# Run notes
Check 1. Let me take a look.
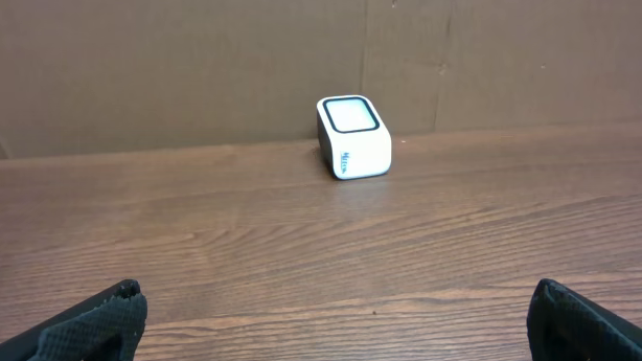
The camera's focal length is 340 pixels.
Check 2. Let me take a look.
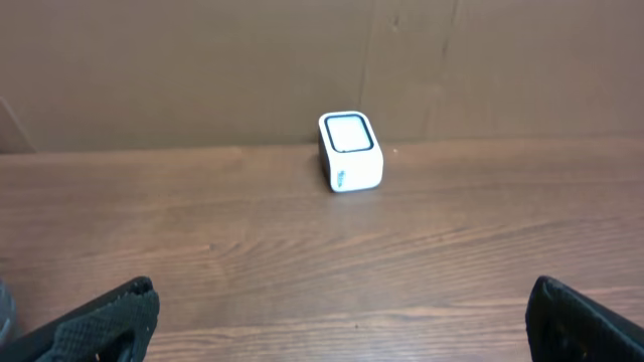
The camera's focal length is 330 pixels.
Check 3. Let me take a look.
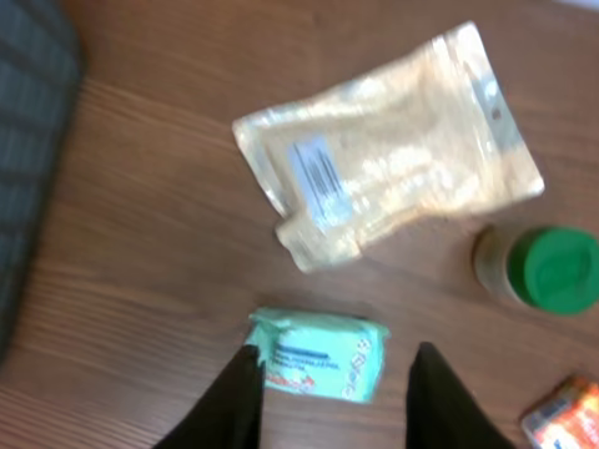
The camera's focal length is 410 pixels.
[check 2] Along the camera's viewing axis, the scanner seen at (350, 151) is 526 millimetres out.
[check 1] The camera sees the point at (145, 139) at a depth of 610 millimetres.
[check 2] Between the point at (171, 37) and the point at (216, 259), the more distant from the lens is the point at (171, 37).
